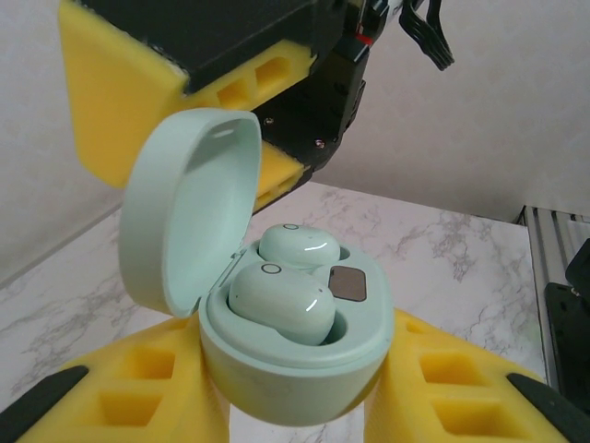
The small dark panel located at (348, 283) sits 8.0 centimeters from the camera.
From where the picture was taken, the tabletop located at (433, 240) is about 59.0 centimeters away.
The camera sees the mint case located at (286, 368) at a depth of 5.7 centimeters.
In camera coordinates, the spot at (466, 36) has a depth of 55.9 centimeters.
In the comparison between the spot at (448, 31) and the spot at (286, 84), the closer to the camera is the spot at (286, 84).
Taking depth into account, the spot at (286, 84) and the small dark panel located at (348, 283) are 5.4 centimeters apart.
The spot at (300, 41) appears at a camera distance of 8.3 centimeters.
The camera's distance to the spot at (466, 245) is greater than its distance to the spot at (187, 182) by 50.1 centimeters.
